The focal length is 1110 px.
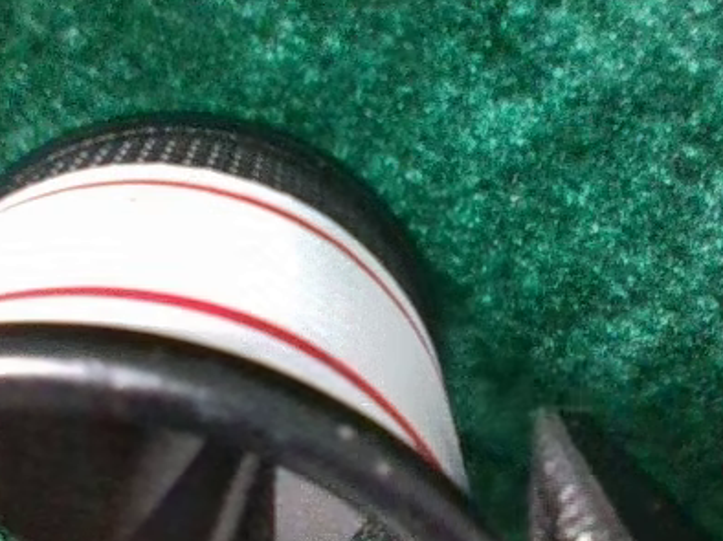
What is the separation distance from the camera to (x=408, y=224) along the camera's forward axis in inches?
7.22

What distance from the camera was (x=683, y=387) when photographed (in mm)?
198

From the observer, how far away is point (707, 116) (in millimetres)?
181

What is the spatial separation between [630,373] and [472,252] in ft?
0.120

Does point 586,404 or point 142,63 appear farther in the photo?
point 586,404

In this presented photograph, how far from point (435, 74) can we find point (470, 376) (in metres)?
0.053

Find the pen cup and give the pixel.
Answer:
(191, 268)

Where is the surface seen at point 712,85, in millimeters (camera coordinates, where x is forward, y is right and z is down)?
(179, 56, -30)

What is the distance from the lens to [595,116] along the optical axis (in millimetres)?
179

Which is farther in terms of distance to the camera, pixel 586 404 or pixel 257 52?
pixel 586 404

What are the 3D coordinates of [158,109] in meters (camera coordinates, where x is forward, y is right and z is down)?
(0.172, -0.031, -0.025)

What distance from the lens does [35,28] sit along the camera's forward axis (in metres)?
0.167

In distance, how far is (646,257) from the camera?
7.42 inches

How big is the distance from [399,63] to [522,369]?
0.189ft

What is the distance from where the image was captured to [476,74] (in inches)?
6.91

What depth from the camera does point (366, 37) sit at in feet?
0.564
